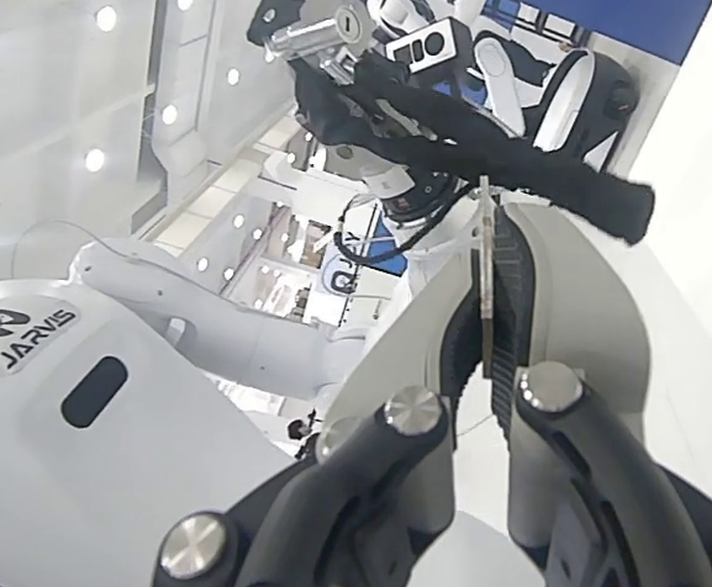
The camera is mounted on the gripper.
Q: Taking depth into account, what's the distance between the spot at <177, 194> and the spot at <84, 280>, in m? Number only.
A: 5.914
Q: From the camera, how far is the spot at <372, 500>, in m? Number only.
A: 0.083
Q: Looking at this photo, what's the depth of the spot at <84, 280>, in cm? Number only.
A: 67.6
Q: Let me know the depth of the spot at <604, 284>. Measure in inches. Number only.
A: 3.9
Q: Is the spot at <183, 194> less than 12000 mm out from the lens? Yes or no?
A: yes
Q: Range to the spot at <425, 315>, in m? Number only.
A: 0.109
